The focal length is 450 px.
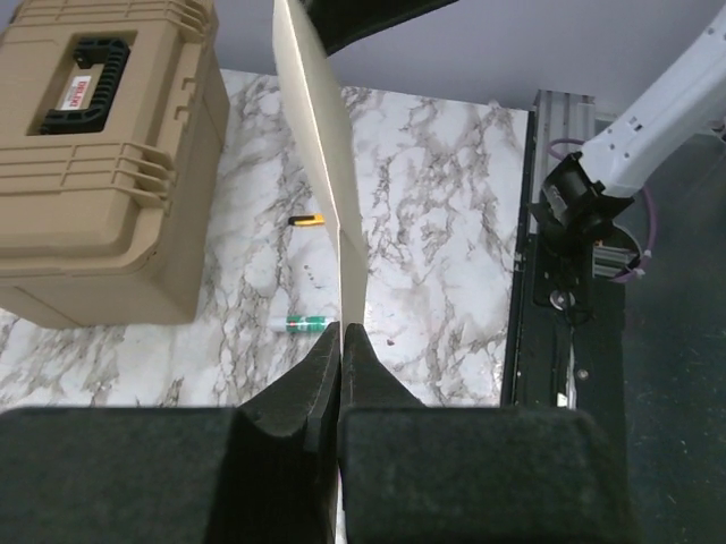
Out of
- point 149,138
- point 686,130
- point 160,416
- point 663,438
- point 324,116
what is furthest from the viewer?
point 663,438

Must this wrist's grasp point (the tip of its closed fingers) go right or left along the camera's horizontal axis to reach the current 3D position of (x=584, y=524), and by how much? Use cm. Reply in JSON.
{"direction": "right", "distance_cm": 2.1}

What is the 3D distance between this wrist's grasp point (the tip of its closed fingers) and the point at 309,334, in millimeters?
423

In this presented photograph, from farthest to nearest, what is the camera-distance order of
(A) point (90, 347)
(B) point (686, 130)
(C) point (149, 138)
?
1. (A) point (90, 347)
2. (C) point (149, 138)
3. (B) point (686, 130)

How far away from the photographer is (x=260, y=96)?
78.2 centimetres

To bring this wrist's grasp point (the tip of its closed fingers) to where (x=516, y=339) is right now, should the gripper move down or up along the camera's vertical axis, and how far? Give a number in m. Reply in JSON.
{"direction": "down", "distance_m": 0.058}

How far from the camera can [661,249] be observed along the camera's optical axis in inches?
23.82

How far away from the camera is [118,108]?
45.7cm

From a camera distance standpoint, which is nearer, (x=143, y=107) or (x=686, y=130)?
(x=686, y=130)

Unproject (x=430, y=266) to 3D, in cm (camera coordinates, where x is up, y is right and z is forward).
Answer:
(1.4, 8.7, 60.6)

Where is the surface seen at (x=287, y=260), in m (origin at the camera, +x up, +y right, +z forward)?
(0.024, -0.110, 0.618)

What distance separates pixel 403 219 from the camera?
25.42 inches

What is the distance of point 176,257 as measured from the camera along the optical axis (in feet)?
1.70

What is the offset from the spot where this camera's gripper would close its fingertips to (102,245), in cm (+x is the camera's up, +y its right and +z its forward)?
(4.7, -22.7, 24.1)

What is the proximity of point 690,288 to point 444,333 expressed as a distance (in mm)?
331

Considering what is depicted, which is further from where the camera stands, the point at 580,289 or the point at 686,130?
the point at 580,289

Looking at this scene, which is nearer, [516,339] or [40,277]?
[40,277]

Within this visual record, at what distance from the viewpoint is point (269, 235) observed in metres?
0.64

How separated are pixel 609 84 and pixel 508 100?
6.26 inches

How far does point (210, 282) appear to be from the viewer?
60.4 centimetres

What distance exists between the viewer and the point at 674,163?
2.220 ft

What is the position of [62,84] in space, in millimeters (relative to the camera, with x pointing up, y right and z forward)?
(219, -344, 497)

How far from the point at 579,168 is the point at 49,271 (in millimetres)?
547

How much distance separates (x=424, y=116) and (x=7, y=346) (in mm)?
691

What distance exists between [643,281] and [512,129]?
0.31m

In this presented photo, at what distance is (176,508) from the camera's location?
29 mm

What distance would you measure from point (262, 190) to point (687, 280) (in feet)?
1.99
